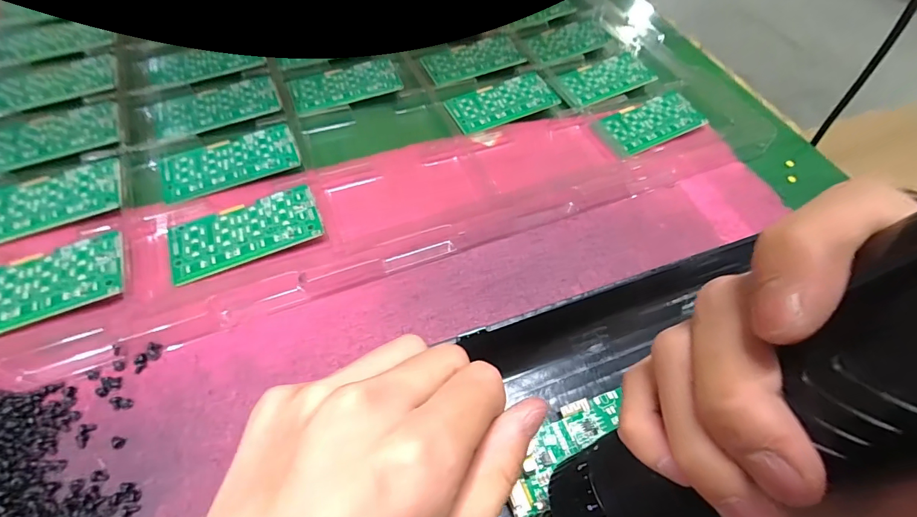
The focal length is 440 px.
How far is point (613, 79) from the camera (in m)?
0.424
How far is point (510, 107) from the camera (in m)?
0.394
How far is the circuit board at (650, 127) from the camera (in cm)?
39.1
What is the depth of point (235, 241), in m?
0.289
